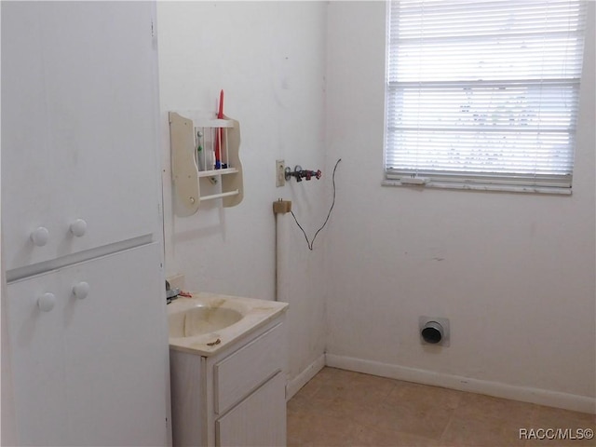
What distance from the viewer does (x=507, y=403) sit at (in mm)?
3154

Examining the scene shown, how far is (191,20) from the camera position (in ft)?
7.36

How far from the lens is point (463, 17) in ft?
10.0

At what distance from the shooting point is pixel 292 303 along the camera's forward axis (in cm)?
318

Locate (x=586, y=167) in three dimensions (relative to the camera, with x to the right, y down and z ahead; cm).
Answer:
(134, -26, 290)

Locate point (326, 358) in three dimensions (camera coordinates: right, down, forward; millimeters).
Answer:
(165, 780, 3605)

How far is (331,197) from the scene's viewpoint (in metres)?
3.44

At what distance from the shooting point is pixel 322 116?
3.36m

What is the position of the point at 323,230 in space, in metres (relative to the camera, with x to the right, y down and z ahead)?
(0.14, 0.04, 3.45)

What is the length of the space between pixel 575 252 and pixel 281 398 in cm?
170

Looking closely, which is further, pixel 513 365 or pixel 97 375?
pixel 513 365

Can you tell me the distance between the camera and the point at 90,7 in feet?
4.49

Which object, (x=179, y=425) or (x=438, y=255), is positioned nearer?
(x=179, y=425)

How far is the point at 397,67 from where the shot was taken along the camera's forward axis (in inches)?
127

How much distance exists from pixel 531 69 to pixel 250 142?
54.9 inches

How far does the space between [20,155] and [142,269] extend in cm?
48

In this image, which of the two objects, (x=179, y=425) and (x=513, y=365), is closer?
(x=179, y=425)

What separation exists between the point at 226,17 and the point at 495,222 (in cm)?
164

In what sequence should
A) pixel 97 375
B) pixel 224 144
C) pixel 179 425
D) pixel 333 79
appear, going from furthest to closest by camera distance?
1. pixel 333 79
2. pixel 224 144
3. pixel 179 425
4. pixel 97 375

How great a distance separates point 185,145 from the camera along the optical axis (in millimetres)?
2158

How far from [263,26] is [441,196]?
48.9 inches

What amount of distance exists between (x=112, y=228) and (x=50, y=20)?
48 cm

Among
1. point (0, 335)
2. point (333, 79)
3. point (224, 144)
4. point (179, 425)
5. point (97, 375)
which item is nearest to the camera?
point (0, 335)
